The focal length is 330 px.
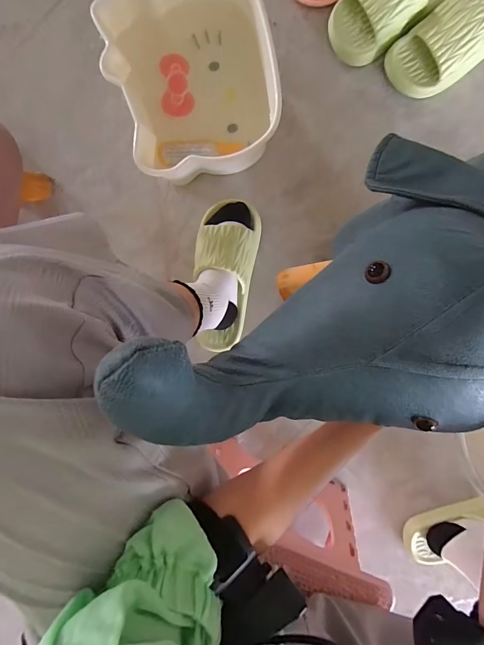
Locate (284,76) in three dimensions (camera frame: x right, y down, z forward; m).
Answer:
(0.071, -0.406, 0.527)

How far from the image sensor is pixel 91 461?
0.181 meters

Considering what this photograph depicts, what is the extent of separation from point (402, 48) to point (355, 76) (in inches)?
2.98

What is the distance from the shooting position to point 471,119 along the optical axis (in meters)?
0.513

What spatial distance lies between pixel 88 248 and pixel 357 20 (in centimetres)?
54.6

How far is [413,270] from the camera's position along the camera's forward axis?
0.557ft

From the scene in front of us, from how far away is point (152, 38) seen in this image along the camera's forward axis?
501 mm

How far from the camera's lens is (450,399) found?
0.568 ft

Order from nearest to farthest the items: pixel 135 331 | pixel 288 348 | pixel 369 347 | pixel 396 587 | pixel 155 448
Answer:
pixel 369 347, pixel 288 348, pixel 155 448, pixel 135 331, pixel 396 587

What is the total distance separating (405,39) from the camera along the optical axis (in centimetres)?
48.9

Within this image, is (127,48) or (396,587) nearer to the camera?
(127,48)

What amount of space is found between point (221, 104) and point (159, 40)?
12.9cm

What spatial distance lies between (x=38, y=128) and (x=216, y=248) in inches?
14.88

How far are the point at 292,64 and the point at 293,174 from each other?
0.173 metres

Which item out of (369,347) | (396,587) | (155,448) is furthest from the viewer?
(396,587)

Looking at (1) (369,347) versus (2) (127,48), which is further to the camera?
(2) (127,48)

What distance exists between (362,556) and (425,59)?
849 mm

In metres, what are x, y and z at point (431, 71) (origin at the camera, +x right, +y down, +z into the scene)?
(0.299, -0.396, 0.493)

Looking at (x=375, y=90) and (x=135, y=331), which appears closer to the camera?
(x=135, y=331)

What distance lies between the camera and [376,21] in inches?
18.52

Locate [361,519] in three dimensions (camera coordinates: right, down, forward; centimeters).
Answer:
(22.2, 36.3, 61.6)

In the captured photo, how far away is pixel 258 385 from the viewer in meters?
0.188

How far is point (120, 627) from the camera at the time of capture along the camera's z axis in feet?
0.581
